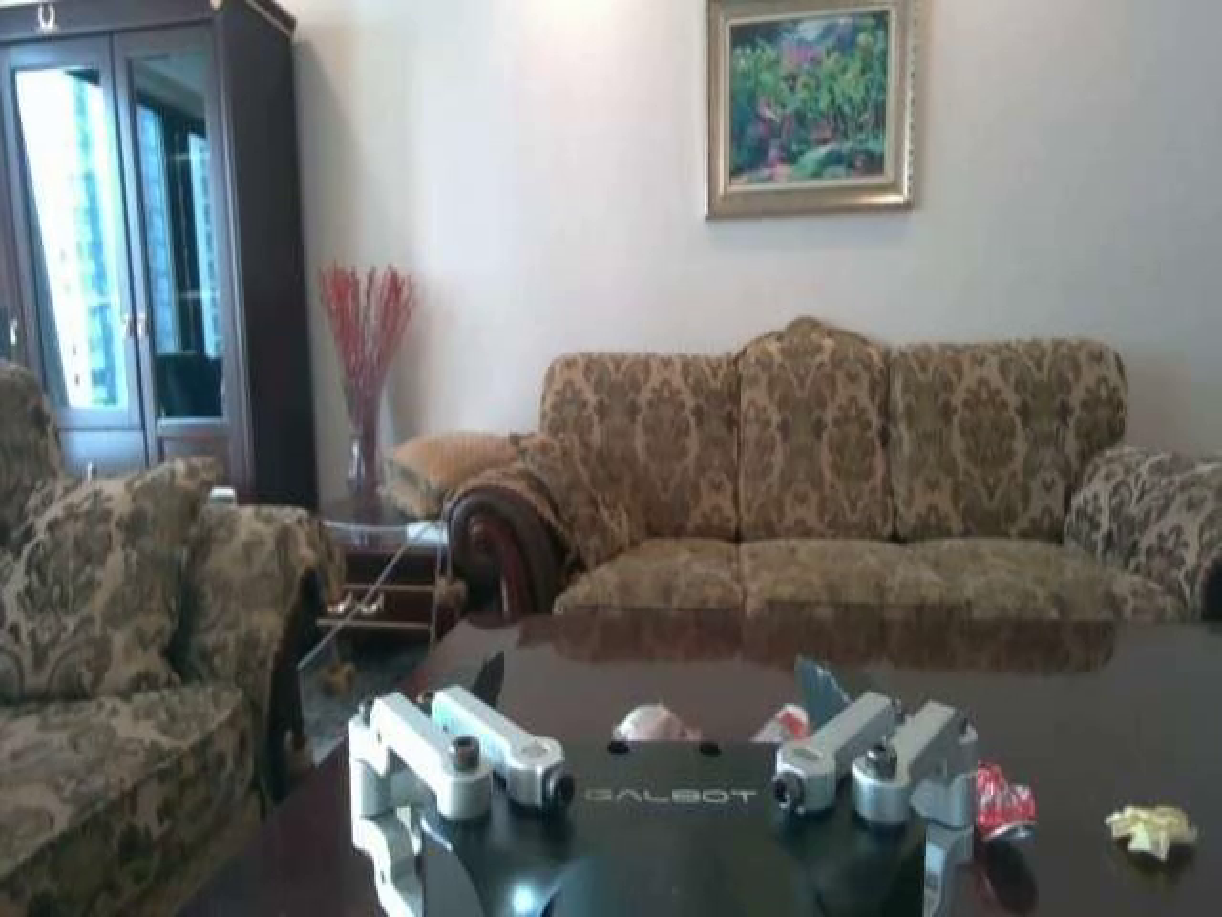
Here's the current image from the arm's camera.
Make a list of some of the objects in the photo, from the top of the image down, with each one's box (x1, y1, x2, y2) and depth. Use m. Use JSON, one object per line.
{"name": "framed painting", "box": [706, 0, 916, 218], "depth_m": 2.389}
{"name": "dark wooden cabinet", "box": [0, 0, 317, 508], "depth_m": 2.416}
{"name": "patterned sofa", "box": [447, 319, 1222, 642], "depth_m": 2.150}
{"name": "patterned cushion", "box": [739, 319, 894, 541], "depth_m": 2.186}
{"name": "patterned cushion", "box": [890, 340, 1127, 541], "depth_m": 2.049}
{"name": "patterned cushion", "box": [540, 353, 739, 539], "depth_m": 2.239}
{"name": "patterned sofa", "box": [0, 361, 342, 915], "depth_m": 0.909}
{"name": "patterned cushion", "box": [384, 432, 516, 518], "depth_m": 2.132}
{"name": "patterned cushion", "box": [514, 436, 645, 569], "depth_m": 1.900}
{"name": "patterned cushion", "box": [1065, 447, 1222, 619], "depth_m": 1.673}
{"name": "patterned cushion", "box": [0, 460, 220, 703], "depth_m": 1.172}
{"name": "glass side table", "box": [298, 499, 447, 671], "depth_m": 1.859}
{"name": "patterned cushion", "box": [170, 506, 344, 736], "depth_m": 1.290}
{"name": "patterned cushion", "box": [911, 539, 1186, 621], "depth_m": 1.621}
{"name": "patterned cushion", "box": [554, 539, 743, 621], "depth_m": 1.708}
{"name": "patterned cushion", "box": [741, 539, 964, 619], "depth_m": 1.645}
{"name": "patterned cushion", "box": [0, 686, 252, 915], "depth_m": 0.895}
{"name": "crumpled yellow wrapper", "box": [1106, 806, 1197, 862], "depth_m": 0.611}

